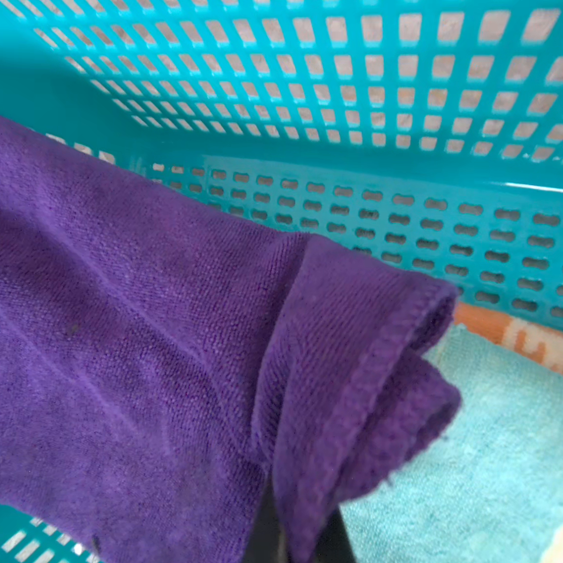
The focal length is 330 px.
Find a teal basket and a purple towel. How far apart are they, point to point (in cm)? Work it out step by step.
Teal basket: at (544, 152), depth ≈ 13.9 cm
Purple towel: at (112, 352), depth ≈ 12.5 cm
Gap in the image plane ≈ 19.0 cm
Depth gap = 13.9 − 12.5 = 1.4 cm
Total distance = √(gap in the image plane² + depth gap²) = √(19.0² + 1.4²) = 19.1 cm
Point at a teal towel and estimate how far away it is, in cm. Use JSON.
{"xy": [485, 514], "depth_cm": 11.6}
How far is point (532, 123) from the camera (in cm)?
12.6
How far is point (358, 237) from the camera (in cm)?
17.9
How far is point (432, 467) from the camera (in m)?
0.120
